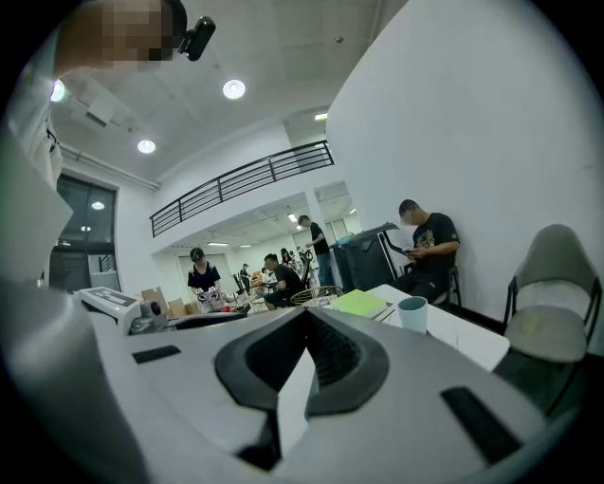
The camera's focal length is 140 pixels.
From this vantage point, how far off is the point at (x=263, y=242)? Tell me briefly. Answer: Depth: 6.14 m.
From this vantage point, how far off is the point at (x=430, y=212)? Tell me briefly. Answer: Depth: 1.05 m.
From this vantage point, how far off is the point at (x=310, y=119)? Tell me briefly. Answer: Depth: 4.26 m.
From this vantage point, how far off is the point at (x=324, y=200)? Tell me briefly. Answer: Depth: 4.28 m.
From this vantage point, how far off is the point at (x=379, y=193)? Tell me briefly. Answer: Depth: 1.84 m.
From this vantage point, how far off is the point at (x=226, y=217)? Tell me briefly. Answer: Depth: 3.26 m.
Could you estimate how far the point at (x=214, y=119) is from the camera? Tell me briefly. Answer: 3.08 m, roughly.
